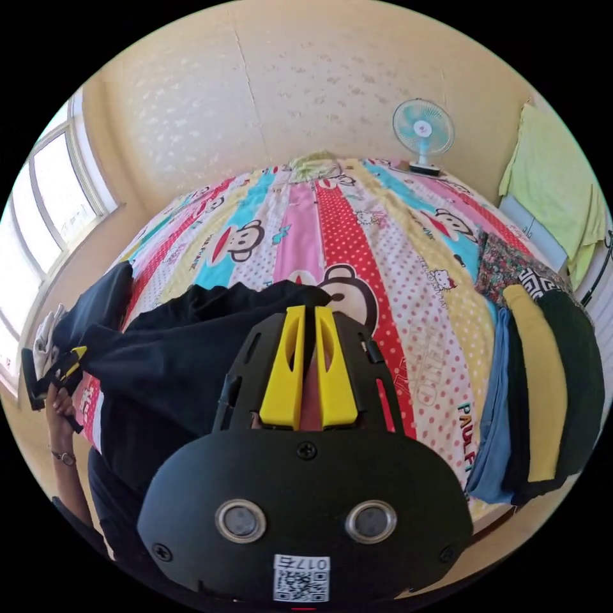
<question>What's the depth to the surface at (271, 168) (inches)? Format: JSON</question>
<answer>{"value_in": 43.4}</answer>
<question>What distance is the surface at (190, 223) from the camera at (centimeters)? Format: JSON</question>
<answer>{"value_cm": 73.9}</answer>
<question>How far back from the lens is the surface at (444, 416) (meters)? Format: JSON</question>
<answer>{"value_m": 0.196}</answer>
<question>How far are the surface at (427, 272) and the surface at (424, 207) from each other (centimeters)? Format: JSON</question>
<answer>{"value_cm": 40.4}</answer>
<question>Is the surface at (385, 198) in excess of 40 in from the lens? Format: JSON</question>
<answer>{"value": false}</answer>
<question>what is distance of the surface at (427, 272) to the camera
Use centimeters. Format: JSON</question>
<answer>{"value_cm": 35.4}</answer>
